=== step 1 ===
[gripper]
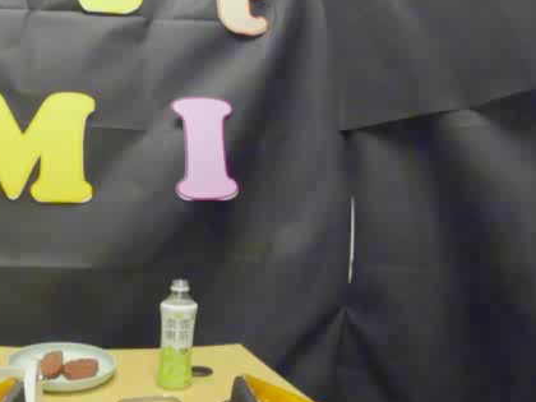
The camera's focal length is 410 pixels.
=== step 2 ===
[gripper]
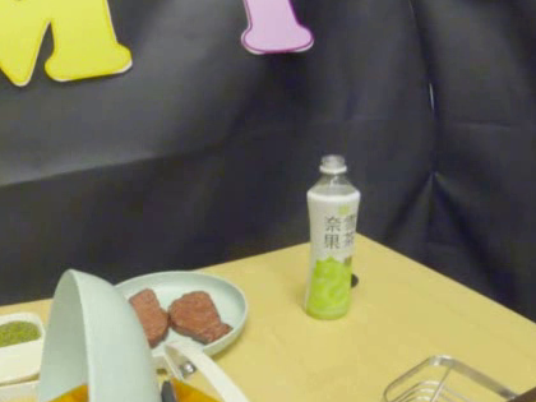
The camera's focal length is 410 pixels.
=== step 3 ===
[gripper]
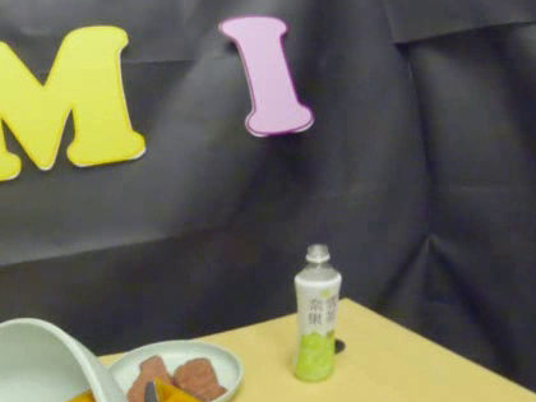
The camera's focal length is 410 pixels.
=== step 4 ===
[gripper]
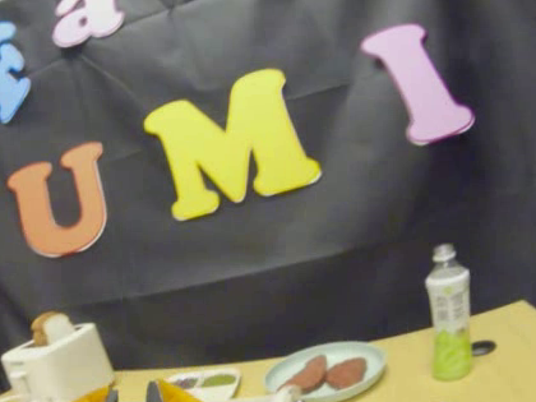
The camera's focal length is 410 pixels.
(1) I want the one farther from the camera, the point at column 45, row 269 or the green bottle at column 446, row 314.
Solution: the point at column 45, row 269
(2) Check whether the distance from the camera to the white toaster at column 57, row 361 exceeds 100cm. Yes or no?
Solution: no
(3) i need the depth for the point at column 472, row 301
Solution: 78.2cm
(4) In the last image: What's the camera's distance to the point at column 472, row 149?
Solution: 79.9cm
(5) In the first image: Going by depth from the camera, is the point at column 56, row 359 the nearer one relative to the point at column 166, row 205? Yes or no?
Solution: yes
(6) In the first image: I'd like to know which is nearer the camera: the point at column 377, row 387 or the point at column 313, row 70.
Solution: the point at column 377, row 387
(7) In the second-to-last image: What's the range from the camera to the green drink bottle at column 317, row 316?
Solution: 51.5cm
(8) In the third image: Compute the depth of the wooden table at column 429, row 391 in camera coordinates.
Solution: 46.0cm
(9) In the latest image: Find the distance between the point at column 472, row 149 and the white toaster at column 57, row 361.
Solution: 93.5cm
